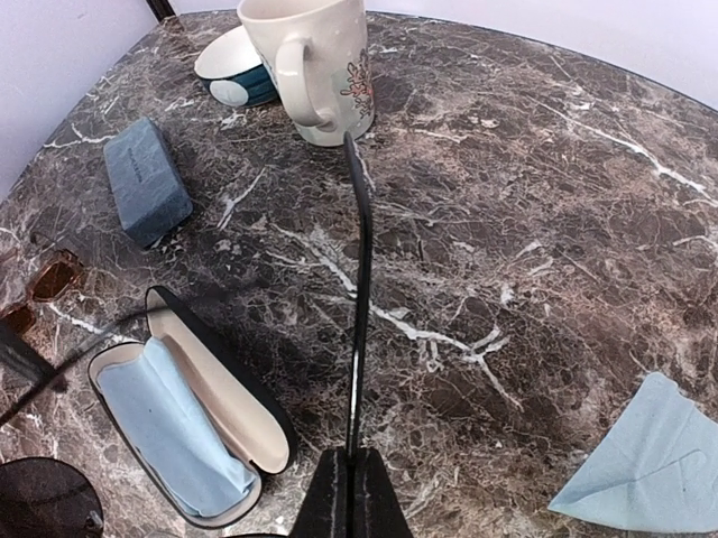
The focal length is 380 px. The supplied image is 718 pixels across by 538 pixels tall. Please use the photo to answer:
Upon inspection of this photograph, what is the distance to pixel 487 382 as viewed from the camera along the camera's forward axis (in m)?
0.226

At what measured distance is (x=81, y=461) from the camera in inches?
9.74

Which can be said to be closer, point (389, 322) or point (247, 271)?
point (389, 322)

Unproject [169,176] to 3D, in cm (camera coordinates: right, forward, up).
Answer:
(-16.0, 31.4, 8.4)

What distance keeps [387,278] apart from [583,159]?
8.03 inches

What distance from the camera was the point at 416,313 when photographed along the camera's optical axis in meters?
0.255

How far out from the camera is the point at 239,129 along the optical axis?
372mm

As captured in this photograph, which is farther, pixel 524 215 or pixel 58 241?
pixel 58 241

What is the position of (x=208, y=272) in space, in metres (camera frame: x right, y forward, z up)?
(-0.115, 0.302, -0.003)

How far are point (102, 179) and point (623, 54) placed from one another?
64.6cm

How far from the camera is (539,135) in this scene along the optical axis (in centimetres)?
30.1

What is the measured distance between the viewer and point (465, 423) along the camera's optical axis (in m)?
0.218

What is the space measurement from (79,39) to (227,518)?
782mm

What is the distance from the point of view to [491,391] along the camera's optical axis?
8.79 inches

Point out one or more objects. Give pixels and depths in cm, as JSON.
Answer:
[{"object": "blue cloth", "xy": [651, 472], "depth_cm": 17.1}, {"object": "open case", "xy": [185, 426], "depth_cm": 23.5}, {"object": "cream mug", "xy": [315, 62], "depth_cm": 24.0}, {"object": "grey-blue case", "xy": [147, 181], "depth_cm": 31.7}, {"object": "small white-and-teal dish", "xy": [237, 67], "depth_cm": 33.0}]

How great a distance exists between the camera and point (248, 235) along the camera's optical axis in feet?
1.015

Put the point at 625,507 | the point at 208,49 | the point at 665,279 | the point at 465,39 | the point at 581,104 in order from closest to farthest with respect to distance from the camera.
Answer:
the point at 625,507, the point at 665,279, the point at 581,104, the point at 208,49, the point at 465,39

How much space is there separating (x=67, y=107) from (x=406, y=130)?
64.1 centimetres
